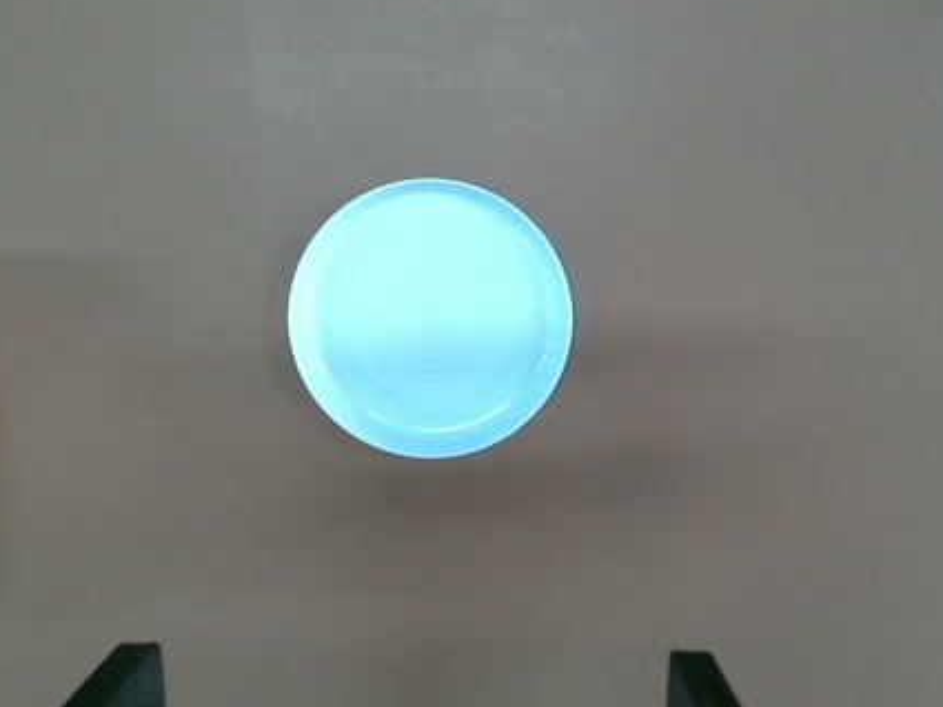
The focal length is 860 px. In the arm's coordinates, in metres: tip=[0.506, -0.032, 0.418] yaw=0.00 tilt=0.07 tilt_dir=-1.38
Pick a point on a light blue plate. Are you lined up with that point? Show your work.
Light blue plate: at (427, 304)
Going straight down, the gripper lands at: (450, 335)
Gap right in the picture ≈ -0.015 m
Gap up in the picture ≈ 0.020 m
Picture right, in the arm's axes = (cos(yaw), sin(yaw)) = (cos(0.00), sin(0.00)) = (1.000, 0.000)
Picture up, in the arm's axes = (-sin(yaw), cos(yaw)) = (0.000, 1.000)
Move = gap right × picture right + gap up × picture up = -0.015 × (1.000, 0.000) + 0.020 × (0.000, 1.000) = (-0.015, 0.020) m
Target = tip + move = (0.506, -0.032) + (-0.015, 0.020) = (0.491, -0.012) m
Length of the move = √((-0.015)² + 0.020²) = 0.025 m
Lined up (within 0.02 m)? 0.025 ≥ 0.02, so no
